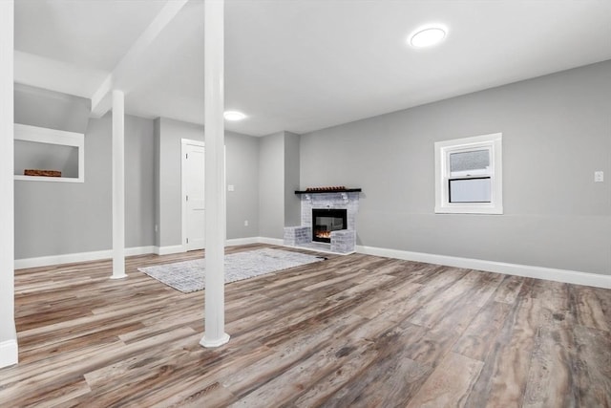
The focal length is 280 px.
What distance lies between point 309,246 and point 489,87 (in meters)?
4.20

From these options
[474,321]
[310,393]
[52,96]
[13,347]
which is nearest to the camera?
[310,393]

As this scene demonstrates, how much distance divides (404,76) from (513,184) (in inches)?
82.4

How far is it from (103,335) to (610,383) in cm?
312

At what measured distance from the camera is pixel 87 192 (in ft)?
15.3

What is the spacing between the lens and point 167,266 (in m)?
4.23

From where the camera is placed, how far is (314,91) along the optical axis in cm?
417

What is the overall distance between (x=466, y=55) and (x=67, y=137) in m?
5.78

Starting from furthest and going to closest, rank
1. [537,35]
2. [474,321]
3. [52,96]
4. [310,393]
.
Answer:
[52,96] > [537,35] > [474,321] > [310,393]

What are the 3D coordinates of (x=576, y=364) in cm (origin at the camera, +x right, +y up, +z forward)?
(161, -95, 165)

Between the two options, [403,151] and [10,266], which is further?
[403,151]

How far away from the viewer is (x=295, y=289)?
311 cm

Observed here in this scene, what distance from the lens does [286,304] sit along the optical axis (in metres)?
2.64

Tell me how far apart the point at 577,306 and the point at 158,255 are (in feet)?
19.2

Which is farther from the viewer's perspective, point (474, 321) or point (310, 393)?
point (474, 321)

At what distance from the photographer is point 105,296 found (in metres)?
2.86

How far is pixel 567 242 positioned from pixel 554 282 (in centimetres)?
52

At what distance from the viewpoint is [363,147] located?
5.49 meters

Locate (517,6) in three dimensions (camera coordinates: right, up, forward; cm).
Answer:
(179, 166, 235)

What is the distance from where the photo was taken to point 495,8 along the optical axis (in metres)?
2.37

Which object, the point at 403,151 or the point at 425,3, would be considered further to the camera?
the point at 403,151

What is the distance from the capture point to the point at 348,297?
2.83 metres

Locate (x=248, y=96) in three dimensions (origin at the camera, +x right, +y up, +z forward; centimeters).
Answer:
(-89, 168, 438)
